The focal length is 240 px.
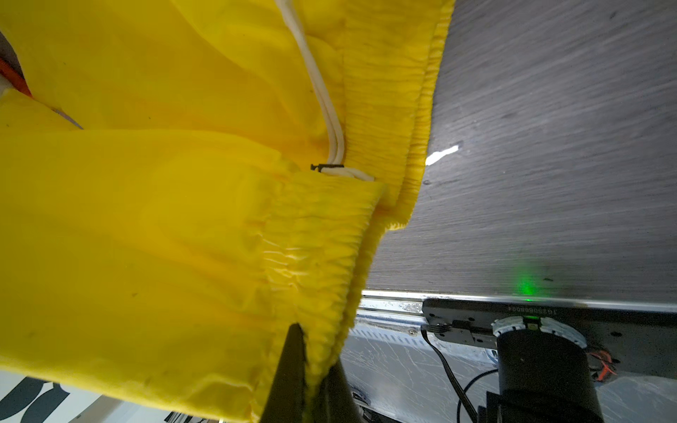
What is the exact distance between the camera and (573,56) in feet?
0.368

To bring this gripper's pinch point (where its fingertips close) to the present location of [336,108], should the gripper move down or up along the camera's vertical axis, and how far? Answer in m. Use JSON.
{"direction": "up", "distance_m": 0.115}

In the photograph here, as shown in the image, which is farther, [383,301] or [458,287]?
[383,301]

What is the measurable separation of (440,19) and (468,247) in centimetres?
16.3

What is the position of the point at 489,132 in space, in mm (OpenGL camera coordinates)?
(102, 47, -145)

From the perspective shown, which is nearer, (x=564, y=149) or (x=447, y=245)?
(x=564, y=149)

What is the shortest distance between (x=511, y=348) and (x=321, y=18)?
0.969 feet

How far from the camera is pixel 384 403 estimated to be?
0.646 m

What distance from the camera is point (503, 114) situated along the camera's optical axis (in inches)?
5.38

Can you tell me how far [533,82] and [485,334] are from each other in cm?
24.0

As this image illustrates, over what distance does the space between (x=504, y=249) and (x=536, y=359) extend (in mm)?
89

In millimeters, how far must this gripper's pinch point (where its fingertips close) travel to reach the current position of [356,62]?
140

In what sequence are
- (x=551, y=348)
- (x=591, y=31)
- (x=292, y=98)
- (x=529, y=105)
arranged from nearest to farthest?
(x=591, y=31) → (x=529, y=105) → (x=292, y=98) → (x=551, y=348)

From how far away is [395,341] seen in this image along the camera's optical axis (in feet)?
1.229

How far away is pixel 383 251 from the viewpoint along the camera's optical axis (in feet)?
0.844

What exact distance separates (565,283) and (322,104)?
0.751 ft

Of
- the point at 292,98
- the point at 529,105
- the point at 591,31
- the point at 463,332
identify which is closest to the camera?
the point at 591,31

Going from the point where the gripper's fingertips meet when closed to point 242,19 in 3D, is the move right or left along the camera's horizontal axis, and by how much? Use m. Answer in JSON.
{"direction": "left", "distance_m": 0.049}

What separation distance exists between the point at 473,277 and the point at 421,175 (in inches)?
5.03

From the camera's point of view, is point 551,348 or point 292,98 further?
point 551,348

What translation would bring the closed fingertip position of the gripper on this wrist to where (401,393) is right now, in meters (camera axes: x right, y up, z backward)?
(0.174, -0.324, -0.433)

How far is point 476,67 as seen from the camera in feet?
0.422

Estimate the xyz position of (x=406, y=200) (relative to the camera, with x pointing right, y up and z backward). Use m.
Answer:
(0.058, 0.009, -0.167)

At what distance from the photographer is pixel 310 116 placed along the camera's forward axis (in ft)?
0.552

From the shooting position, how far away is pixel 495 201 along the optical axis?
0.561ft

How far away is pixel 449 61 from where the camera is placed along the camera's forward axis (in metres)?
0.132

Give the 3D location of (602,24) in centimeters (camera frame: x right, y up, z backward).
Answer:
(12.0, 7.7, -10.3)
